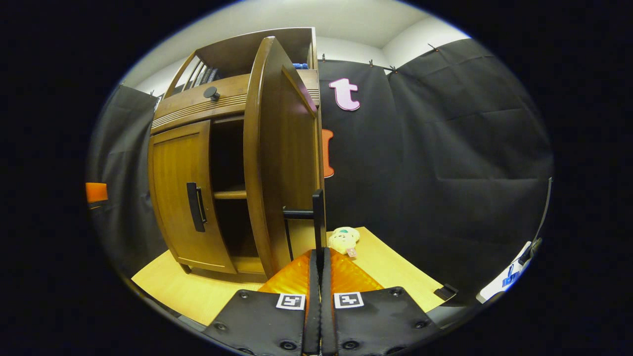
Input: Judging from the image, how far is the spot at pixel (x=393, y=154) from the spot at pixel (x=392, y=188)? (in inches) Answer in JSON.
Output: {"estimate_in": 10.7}
Input: Give an estimate of the distance between the spot at pixel (x=377, y=188) and the spot at pixel (x=337, y=157). (in inches) Answer in JSON.
Output: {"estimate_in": 14.3}
Input: The spot at pixel (x=392, y=188) is how far from the camera? (in inches) Answer in JSON.
Output: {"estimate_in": 40.4}
Input: More than 30 inches between the camera and the spot at pixel (x=240, y=107)? Answer in JSON.
Output: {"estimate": false}
